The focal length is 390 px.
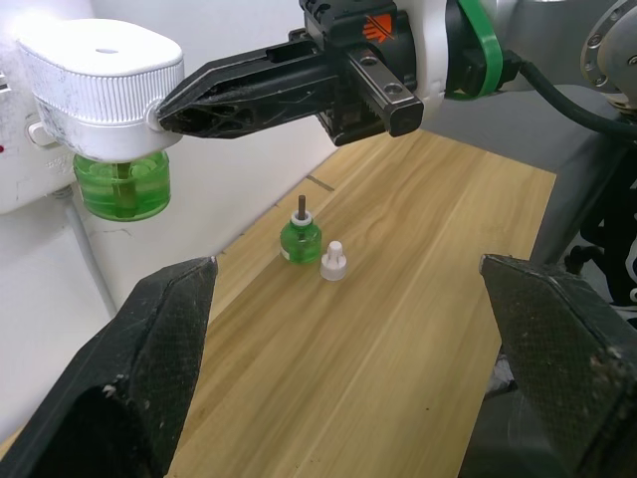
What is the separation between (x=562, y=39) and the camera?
18.2cm

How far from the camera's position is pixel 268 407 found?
0.32 metres

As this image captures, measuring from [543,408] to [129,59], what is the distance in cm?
16.2

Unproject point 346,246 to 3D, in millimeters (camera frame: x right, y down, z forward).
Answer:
(32, 14, 454)

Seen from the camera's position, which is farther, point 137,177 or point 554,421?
point 137,177

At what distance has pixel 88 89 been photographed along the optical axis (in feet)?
0.44

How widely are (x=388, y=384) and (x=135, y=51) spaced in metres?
0.30

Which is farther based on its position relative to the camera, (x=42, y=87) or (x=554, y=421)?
(x=42, y=87)

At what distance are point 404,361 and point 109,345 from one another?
1.058ft

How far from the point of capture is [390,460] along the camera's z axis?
0.29 meters

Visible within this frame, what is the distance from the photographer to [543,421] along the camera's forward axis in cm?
7.7

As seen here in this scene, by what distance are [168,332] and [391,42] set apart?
0.14 meters

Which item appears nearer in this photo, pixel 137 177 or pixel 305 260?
pixel 137 177

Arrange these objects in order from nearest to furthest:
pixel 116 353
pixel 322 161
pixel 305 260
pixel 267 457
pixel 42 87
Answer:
1. pixel 116 353
2. pixel 42 87
3. pixel 267 457
4. pixel 305 260
5. pixel 322 161

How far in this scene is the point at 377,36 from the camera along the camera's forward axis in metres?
0.15

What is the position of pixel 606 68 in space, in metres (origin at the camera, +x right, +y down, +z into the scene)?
(0.136, -0.078, 0.187)

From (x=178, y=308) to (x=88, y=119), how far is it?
10.0 centimetres

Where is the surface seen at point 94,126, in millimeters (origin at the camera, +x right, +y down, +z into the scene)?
(-81, -39, 142)

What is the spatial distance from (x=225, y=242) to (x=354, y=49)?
324 millimetres

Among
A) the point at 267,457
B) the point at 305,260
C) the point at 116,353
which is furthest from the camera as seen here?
the point at 305,260

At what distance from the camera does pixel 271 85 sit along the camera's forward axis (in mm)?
152

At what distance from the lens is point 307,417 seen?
31.5 cm

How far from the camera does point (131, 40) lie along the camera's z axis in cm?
15.4
